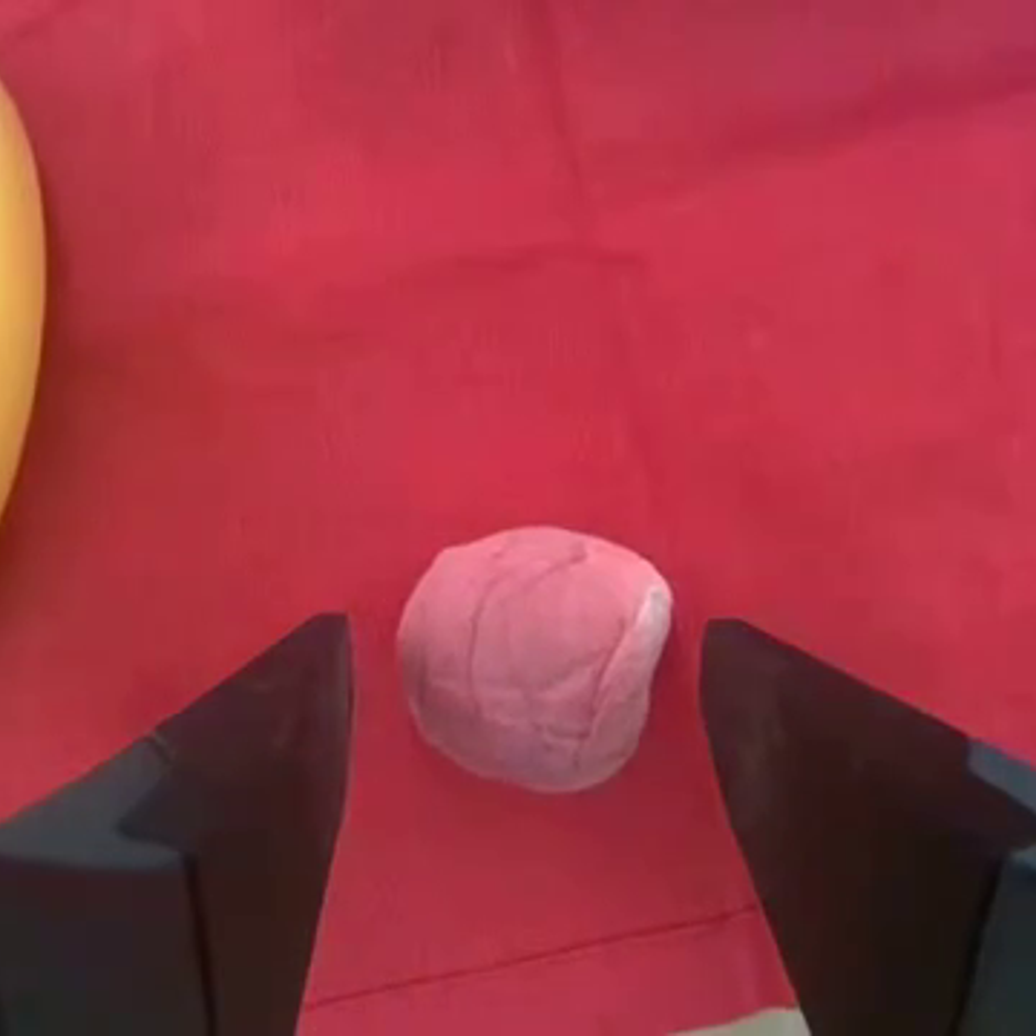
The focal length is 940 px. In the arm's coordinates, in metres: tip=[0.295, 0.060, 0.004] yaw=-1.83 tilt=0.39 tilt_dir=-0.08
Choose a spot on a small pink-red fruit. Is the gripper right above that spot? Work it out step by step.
Small pink-red fruit: pixel (533, 654)
Spot straight below the gripper: (540, 674)
Offset right in the image ≈ -0.002 m
Offset up in the image ≈ 0.003 m
Image right, in the arm's axes = (cos(yaw), sin(yaw)) = (cos(-1.83), sin(-1.83)) = (-0.256, -0.967)
Image up, in the arm's axes = (-sin(yaw), cos(yaw)) = (0.967, -0.256)
Move = offset right × image right + offset up × image up = -0.002 × (-0.256, -0.967) + 0.003 × (0.967, -0.256) = (0.003, 0.001) m
Goal = tip + move = (0.295, 0.060) + (0.003, 0.001) = (0.298, 0.061) m
Length of the move = √(0.003² + 0.001²) = 0.003 m
Lined up (within 0.02 m)? 0.003 < 0.02, so yes
